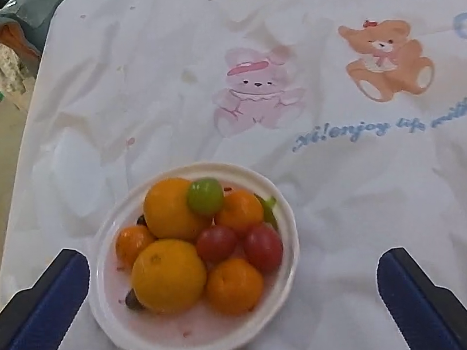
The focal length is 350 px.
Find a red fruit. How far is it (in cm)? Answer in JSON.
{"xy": [261, 242], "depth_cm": 26.8}
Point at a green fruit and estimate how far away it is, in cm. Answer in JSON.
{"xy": [207, 193], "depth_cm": 29.1}
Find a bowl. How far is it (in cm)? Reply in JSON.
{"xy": [197, 335], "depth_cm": 25.8}
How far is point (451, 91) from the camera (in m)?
0.305
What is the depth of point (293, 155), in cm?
33.6
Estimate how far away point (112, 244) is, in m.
0.331
